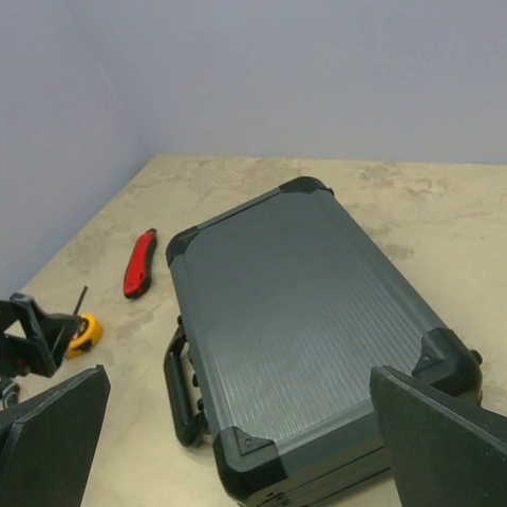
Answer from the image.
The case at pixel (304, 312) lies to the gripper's right.
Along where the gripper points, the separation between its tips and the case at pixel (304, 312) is 19 centimetres.
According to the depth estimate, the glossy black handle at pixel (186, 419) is 47 centimetres from the camera.
